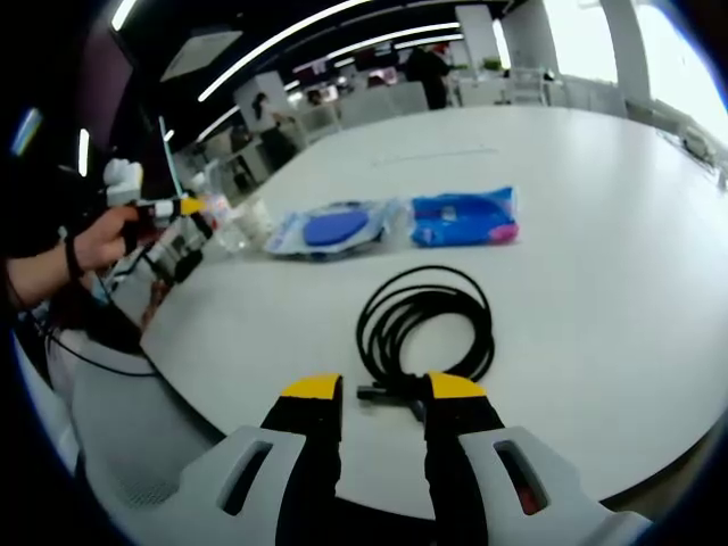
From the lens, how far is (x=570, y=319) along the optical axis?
0.501ft

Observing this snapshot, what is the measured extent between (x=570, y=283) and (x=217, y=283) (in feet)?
1.675

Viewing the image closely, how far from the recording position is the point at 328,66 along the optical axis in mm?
2598

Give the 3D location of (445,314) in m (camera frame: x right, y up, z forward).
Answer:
(0.063, -0.041, 0.204)

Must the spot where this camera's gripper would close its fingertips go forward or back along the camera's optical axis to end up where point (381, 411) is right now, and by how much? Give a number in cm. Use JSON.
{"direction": "forward", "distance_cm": 3.1}

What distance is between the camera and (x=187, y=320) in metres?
0.326

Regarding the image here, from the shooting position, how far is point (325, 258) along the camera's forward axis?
0.316m

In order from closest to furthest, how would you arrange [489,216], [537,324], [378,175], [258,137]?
[537,324]
[489,216]
[378,175]
[258,137]

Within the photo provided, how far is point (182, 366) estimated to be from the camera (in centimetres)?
24.8

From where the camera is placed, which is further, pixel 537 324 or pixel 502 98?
pixel 502 98

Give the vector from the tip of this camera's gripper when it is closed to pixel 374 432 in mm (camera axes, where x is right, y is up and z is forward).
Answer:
(-11, -66, 20)

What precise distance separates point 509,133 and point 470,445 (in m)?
0.654

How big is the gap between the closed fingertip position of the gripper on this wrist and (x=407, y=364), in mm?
61

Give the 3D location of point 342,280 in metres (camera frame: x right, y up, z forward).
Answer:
(-0.035, -0.015, 0.276)

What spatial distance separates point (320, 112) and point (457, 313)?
3023mm

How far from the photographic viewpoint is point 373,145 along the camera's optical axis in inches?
26.00

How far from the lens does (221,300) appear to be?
328mm

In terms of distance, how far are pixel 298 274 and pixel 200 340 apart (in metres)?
0.187

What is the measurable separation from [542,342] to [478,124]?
0.668 metres

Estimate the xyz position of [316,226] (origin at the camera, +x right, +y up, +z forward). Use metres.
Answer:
(-0.088, 0.063, 0.361)

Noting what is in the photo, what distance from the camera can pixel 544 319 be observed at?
16.4 cm

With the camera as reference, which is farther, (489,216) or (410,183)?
(410,183)

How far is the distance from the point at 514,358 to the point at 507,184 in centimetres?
27.3

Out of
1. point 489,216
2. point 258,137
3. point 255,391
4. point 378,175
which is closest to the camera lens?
point 255,391

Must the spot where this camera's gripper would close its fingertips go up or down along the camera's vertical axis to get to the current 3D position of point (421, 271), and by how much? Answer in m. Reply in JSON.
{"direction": "up", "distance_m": 0.051}

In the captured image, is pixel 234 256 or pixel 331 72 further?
pixel 331 72

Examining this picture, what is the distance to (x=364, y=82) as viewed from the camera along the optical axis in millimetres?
2638
